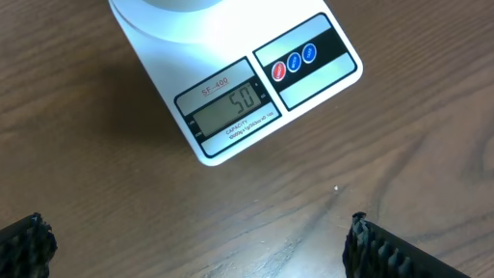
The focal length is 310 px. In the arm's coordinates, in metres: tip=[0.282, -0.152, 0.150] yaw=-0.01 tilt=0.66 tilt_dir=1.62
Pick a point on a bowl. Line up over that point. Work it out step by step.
Bowl: at (180, 0)
Going straight down, the gripper lands at: (207, 210)
Offset right in the picture ≈ -0.017 m
Offset up in the picture ≈ 0.138 m
Picture right, in the arm's axes = (cos(yaw), sin(yaw)) = (cos(-0.01), sin(-0.01)) = (1.000, -0.010)
Picture up, in the arm's axes = (-sin(yaw), cos(yaw)) = (0.010, 1.000)
Move = offset right × picture right + offset up × picture up = -0.017 × (1.000, -0.010) + 0.138 × (0.010, 1.000) = (-0.016, 0.138) m
Goal = tip + move = (0.282, -0.152) + (-0.016, 0.138) = (0.266, -0.014) m
Distance to move = √((-0.016)² + 0.138²) = 0.139 m
Lined up before moving (within 0.02 m)? 0.139 ≥ 0.02, so no
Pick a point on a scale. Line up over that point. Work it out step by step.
Scale: at (319, 73)
Going straight down, the gripper lands at: (207, 210)
Offset right in the picture ≈ 0.088 m
Offset up in the picture ≈ 0.107 m
Picture right, in the arm's axes = (cos(yaw), sin(yaw)) = (cos(-0.01), sin(-0.01)) = (1.000, -0.010)
Picture up, in the arm's axes = (-sin(yaw), cos(yaw)) = (0.010, 1.000)
Move = offset right × picture right + offset up × picture up = 0.088 × (1.000, -0.010) + 0.107 × (0.010, 1.000) = (0.089, 0.106) m
Goal = tip + move = (0.282, -0.152) + (0.089, 0.106) = (0.371, -0.046) m
Distance to move = √(0.089² + 0.106²) = 0.138 m
Lined up before moving (within 0.02 m)? 0.138 ≥ 0.02, so no
